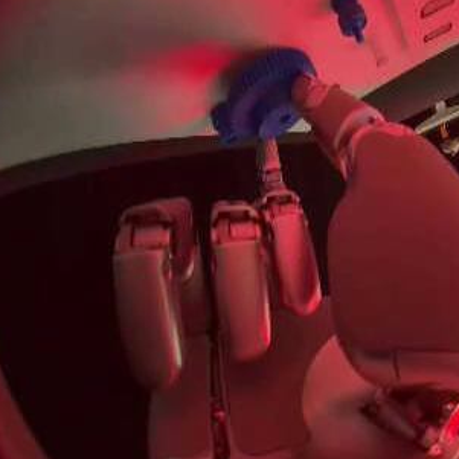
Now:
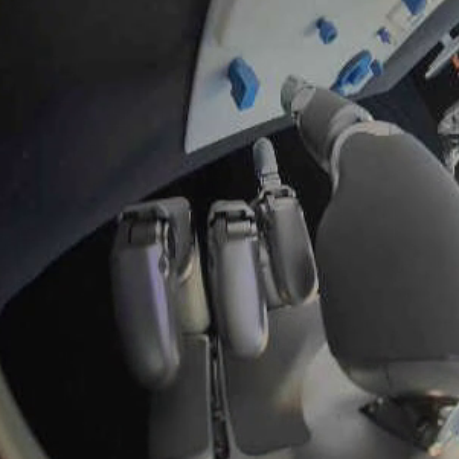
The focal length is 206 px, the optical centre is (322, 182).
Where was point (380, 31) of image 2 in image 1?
out of view
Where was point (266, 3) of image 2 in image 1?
out of view
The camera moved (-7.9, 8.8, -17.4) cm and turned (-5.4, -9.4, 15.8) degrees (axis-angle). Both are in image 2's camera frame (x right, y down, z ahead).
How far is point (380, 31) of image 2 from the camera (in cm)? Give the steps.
In image 1: out of view, so can't triangulate
Depth by eye ≈ 24.9 cm
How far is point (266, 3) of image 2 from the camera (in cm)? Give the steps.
In image 1: out of view, so can't triangulate
Depth by eye ≈ 9.5 cm
